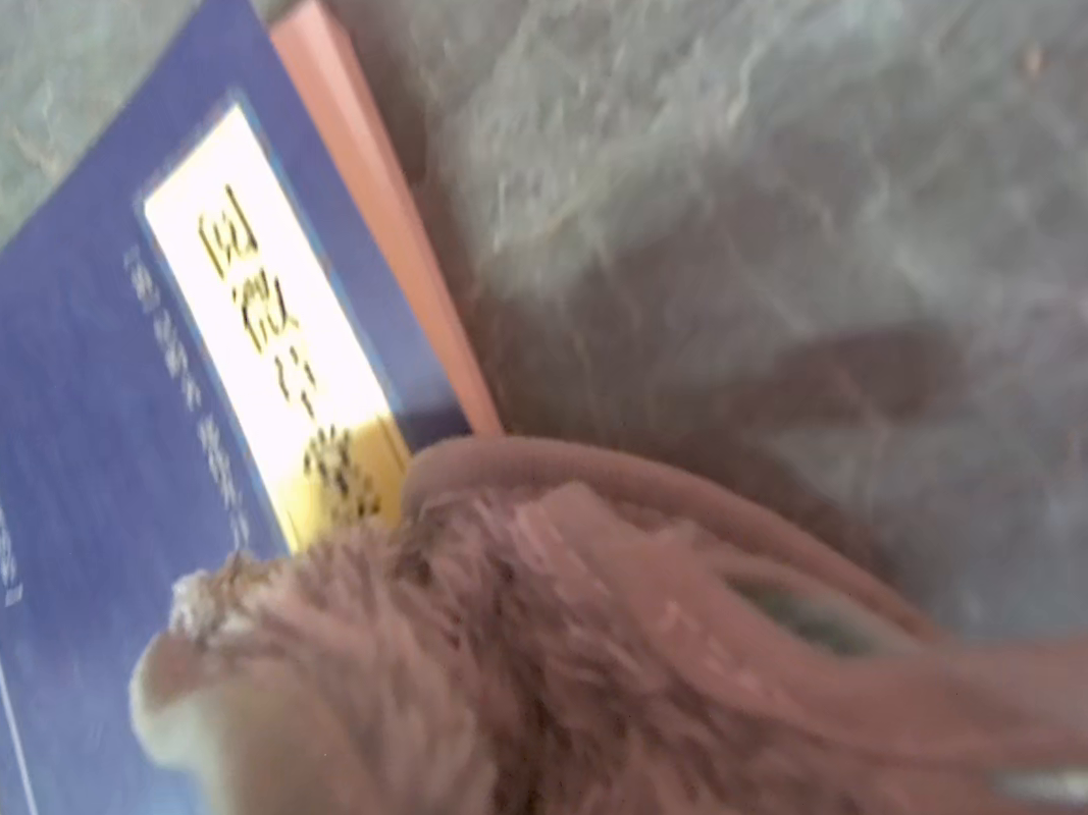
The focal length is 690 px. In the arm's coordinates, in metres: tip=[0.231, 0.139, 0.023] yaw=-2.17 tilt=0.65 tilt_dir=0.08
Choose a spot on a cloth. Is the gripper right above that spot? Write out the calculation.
Cloth: pixel (559, 698)
Spot straight below the gripper: (522, 682)
Gap right in the image ≈ 0.019 m
Gap up in the image ≈ 0.017 m, after correcting for the viewing angle (in raw pixels, the point is below the landing spot)
Image right, in the arm's axes = (cos(yaw), sin(yaw)) = (cos(-2.17), sin(-2.17)) = (-0.564, -0.826)
Image up, in the arm's axes = (-sin(yaw), cos(yaw)) = (0.826, -0.564)
Move = gap right · image right + gap up · image up = 0.019 · (-0.564, -0.826) + 0.017 · (0.826, -0.564) = (0.003, -0.025) m
Target = tip + move = (0.231, 0.139) + (0.003, -0.025) = (0.234, 0.114) m
Length of the move = √(0.003² + (-0.025)²) = 0.025 m
Lined up (within 0.02 m)? 0.025 ≥ 0.02, so no
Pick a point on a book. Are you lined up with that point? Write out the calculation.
Book: pixel (95, 423)
Spot straight below the gripper: (522, 682)
Gap right in the image ≈ -0.088 m
Gap up in the image ≈ 0.037 m
Image right, in the arm's axes = (cos(yaw), sin(yaw)) = (cos(-2.17), sin(-2.17)) = (-0.564, -0.826)
Image up, in the arm's axes = (-sin(yaw), cos(yaw)) = (0.826, -0.564)
Move = gap right · image right + gap up · image up = -0.088 · (-0.564, -0.826) + 0.037 · (0.826, -0.564) = (0.080, 0.052) m
Target = tip + move = (0.231, 0.139) + (0.080, 0.052) = (0.311, 0.191) m
Length of the move = √(0.080² + 0.052²) = 0.095 m
Lined up (within 0.02 m)? 0.095 ≥ 0.02, so no
